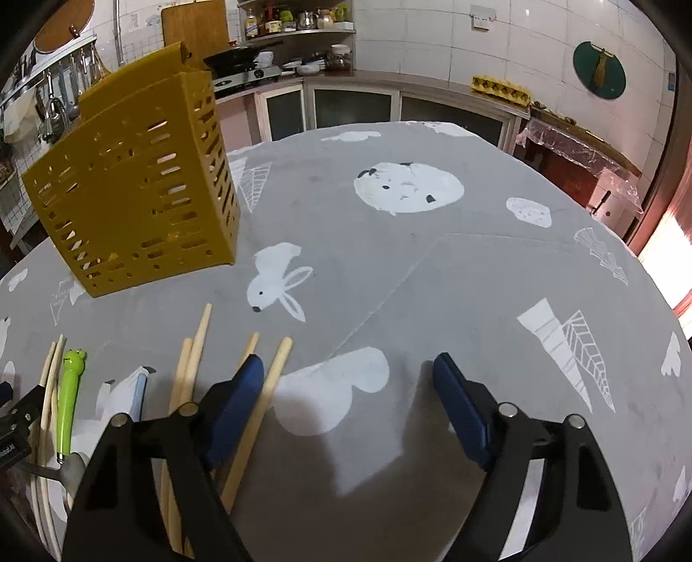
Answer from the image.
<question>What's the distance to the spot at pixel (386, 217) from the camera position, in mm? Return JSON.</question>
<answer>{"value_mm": 201}</answer>
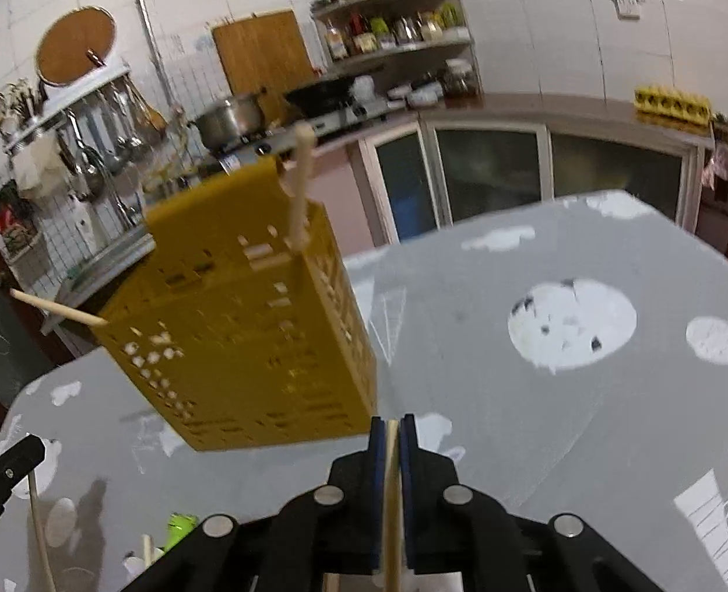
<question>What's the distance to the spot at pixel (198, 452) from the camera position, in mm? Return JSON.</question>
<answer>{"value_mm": 241}</answer>
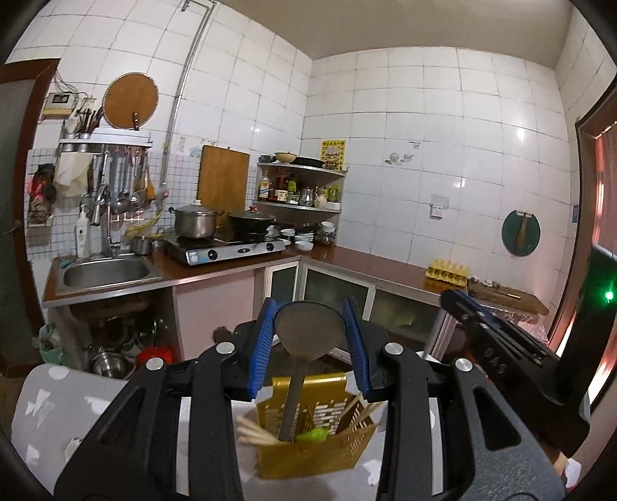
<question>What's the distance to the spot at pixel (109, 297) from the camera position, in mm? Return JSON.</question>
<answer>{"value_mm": 643}</answer>
